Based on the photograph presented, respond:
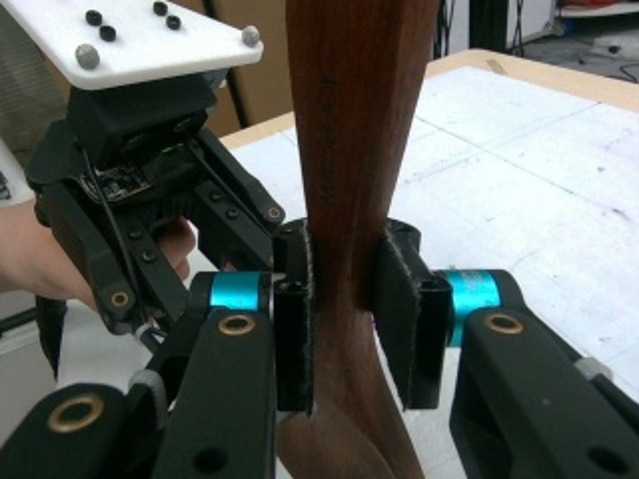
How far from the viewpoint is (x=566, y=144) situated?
37.3cm

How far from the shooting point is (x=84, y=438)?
0.047 m

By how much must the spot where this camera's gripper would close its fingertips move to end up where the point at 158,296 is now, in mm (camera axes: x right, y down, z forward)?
(-57, 13, 30)

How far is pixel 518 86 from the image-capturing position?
48.3cm

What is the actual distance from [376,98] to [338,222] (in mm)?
25

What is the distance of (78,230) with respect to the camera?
142mm

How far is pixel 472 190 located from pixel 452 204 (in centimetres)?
2.4

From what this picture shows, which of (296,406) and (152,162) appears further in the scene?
(152,162)

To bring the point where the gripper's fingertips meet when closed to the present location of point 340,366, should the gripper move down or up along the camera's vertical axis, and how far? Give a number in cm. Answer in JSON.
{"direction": "down", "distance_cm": 2.4}

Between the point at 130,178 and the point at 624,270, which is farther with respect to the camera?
the point at 624,270

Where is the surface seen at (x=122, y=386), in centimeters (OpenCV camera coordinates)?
(-12.0, 8.9, 25.7)

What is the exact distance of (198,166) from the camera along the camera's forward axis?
0.178m

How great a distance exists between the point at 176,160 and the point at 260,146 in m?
0.330

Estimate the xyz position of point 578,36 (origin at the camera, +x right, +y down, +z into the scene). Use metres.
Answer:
(1.405, -1.105, 2.416)

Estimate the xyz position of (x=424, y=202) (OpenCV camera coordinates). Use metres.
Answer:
(0.082, -0.029, 0.346)

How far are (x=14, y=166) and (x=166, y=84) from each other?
227.0cm

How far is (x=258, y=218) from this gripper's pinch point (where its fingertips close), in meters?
0.078

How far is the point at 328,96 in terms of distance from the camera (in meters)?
0.074

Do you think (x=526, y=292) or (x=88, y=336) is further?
(x=88, y=336)

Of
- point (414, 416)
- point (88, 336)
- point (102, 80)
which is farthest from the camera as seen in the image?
point (88, 336)

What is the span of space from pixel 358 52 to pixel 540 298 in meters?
0.227

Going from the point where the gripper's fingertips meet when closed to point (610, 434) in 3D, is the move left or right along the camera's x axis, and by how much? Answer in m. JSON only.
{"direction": "right", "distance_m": 0.028}

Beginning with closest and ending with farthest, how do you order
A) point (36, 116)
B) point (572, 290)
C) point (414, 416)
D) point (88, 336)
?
point (414, 416)
point (572, 290)
point (88, 336)
point (36, 116)

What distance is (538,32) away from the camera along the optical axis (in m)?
2.354

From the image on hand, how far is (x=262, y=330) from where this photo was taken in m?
0.065

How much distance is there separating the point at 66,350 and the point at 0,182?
2320 mm

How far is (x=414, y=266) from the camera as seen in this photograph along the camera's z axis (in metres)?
0.084
